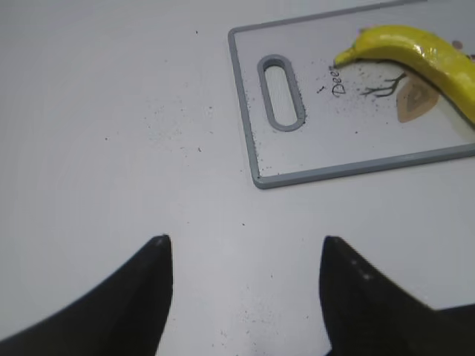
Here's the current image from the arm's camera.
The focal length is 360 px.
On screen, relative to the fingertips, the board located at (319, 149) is higher.
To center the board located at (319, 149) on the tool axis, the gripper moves 0.08 m to the right and 0.04 m down.
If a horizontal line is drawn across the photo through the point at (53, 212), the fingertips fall below it.
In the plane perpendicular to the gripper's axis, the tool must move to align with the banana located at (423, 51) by 0.19 m to the right and 0.05 m up.
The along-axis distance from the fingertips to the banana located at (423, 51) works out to 0.30 m.
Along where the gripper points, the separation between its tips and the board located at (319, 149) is 0.25 m.
